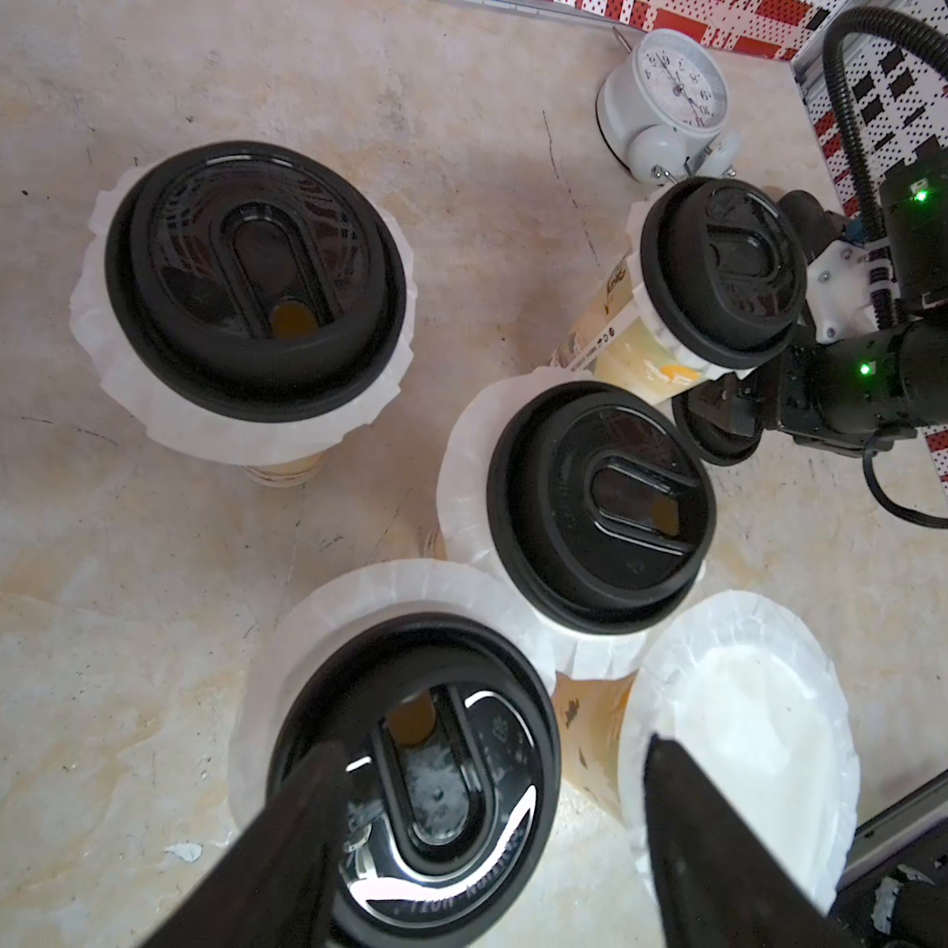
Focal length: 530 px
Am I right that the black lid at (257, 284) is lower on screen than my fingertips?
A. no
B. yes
A
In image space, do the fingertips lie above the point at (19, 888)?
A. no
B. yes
B
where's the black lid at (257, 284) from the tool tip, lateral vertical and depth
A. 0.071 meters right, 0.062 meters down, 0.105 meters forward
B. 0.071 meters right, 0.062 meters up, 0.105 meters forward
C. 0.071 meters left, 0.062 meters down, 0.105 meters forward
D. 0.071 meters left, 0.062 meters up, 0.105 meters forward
D
